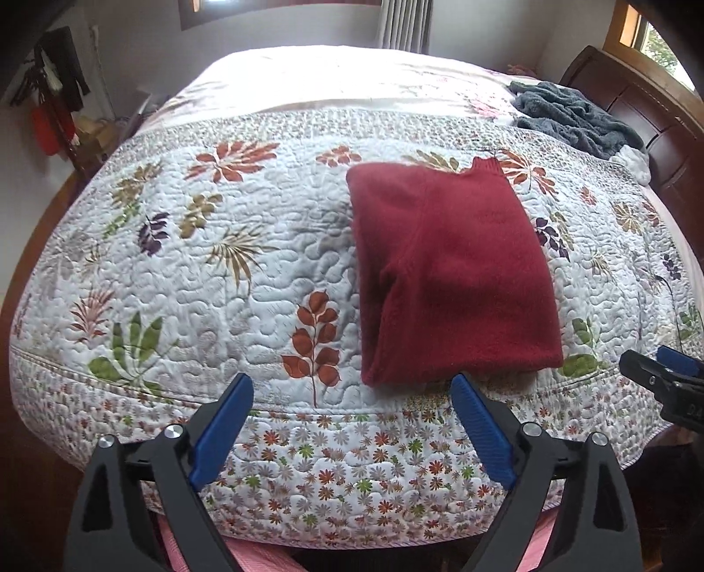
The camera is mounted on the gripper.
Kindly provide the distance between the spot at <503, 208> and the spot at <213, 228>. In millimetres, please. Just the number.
383
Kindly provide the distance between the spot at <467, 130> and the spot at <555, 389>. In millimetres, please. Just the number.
575
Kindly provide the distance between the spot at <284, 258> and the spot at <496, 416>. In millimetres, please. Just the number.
270
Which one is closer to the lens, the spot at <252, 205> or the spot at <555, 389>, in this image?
spot at <555, 389>
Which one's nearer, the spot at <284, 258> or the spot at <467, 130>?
spot at <284, 258>
